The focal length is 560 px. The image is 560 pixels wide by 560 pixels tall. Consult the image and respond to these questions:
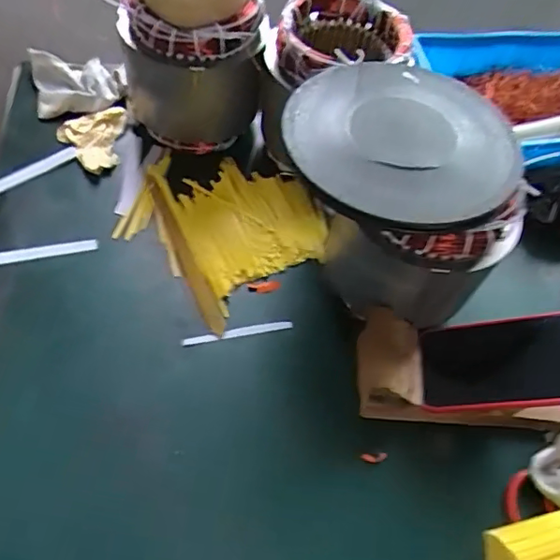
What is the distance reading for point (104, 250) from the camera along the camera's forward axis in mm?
581

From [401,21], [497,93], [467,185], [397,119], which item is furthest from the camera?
[497,93]

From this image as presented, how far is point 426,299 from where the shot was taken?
494mm

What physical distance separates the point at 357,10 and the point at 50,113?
378 millimetres

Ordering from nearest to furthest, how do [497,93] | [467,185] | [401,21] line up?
[467,185] < [401,21] < [497,93]

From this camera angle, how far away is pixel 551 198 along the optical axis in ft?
2.09

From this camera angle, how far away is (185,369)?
0.53 m

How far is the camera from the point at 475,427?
0.52 meters

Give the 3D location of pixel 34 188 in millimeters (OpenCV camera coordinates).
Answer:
(-271, -101, 612)

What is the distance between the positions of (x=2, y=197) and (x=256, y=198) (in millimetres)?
273

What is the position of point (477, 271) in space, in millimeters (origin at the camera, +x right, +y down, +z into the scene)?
(166, -7, 467)

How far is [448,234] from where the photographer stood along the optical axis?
1.418 feet

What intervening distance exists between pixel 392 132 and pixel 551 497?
34.3 centimetres

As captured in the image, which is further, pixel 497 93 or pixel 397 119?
pixel 497 93

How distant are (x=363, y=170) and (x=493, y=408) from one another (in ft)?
0.77

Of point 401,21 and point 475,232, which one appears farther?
point 401,21

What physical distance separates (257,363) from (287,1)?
0.38m

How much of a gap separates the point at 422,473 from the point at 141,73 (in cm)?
49.8

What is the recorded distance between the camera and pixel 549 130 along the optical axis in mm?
660

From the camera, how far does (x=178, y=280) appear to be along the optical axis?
1.880ft

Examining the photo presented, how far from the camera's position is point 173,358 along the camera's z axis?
53.0 cm

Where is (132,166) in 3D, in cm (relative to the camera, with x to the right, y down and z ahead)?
(-16.9, -13.1, 63.8)

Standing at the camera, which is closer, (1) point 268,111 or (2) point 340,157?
(2) point 340,157
